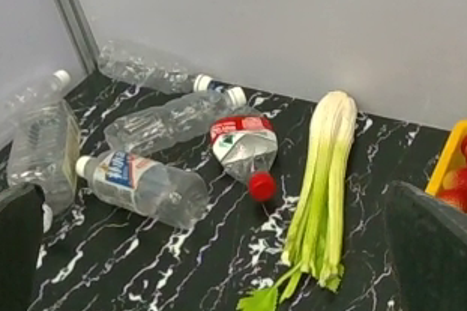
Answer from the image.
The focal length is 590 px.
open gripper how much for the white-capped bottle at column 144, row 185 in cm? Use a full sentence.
The true width of the white-capped bottle at column 144, row 185 is 6.8 centimetres.

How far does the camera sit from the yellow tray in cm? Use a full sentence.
Relative to the camera, the yellow tray sits at a depth of 66.6 centimetres.

